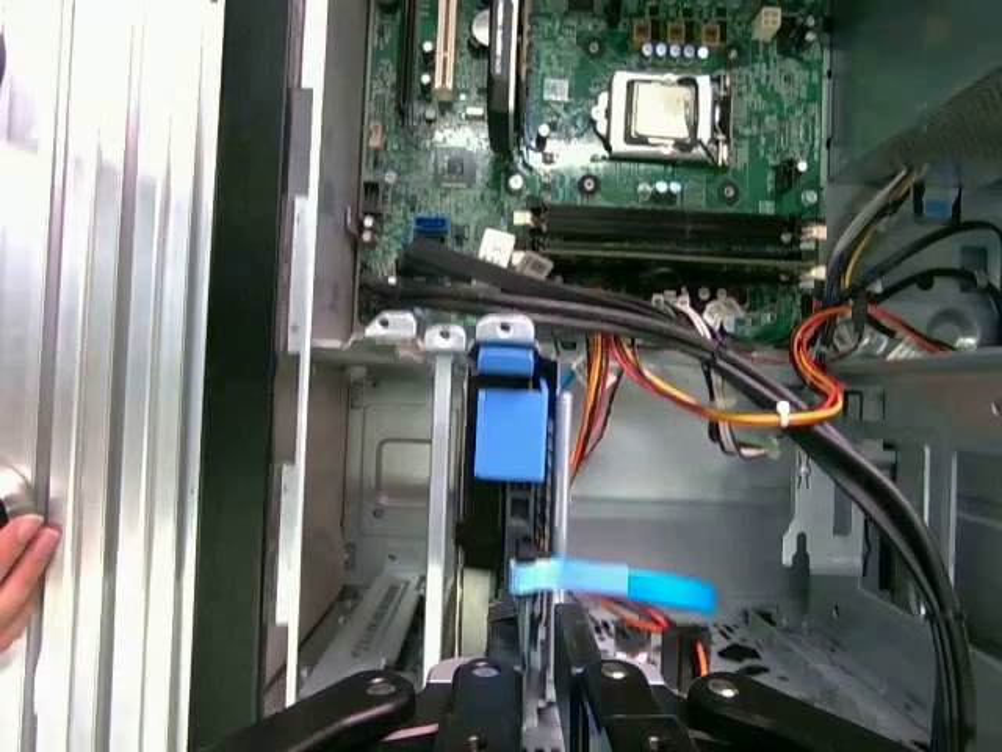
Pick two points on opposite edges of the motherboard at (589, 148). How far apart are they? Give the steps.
Real size ≈ 24.8 cm
Edge pixels: (364, 148), (824, 148)
Size in pixels = 824 - 364 = 460 px
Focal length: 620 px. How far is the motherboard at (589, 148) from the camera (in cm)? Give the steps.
Depth = focal length * real size / size in pixels = 620 * 24.8 / 460 = 33.4 cm
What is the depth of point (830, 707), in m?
0.241
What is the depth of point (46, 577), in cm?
34.0
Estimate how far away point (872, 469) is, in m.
0.229
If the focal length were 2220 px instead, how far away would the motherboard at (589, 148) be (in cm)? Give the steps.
Depth = focal length * real size / size in pixels = 2220 * 24.8 / 460 = 119.7 cm
